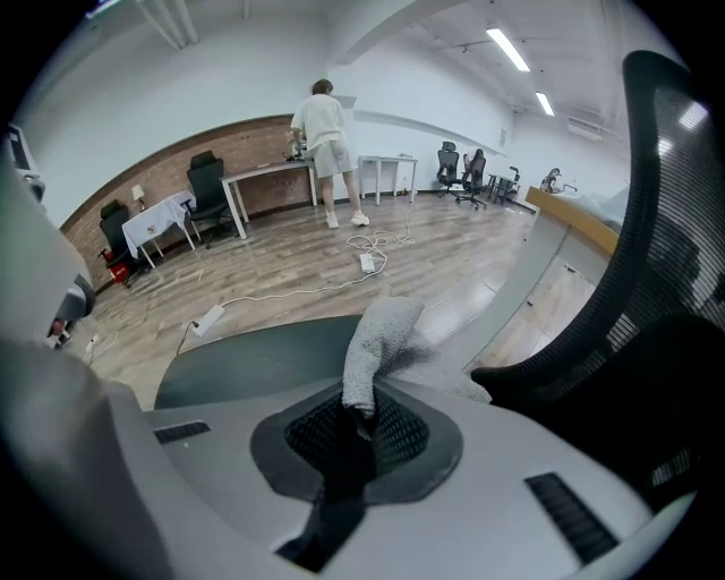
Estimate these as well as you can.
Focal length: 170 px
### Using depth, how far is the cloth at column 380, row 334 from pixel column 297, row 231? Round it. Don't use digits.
Two hundred one centimetres

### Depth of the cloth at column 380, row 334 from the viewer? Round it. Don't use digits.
Eleven centimetres

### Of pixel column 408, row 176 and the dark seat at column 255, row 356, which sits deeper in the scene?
Pixel column 408, row 176

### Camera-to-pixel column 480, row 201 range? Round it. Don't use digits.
Three hundred twenty-three centimetres

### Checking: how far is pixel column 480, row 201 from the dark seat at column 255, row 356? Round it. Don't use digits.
Four hundred sixty-nine centimetres

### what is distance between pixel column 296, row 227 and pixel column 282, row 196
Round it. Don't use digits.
Eighty-eight centimetres

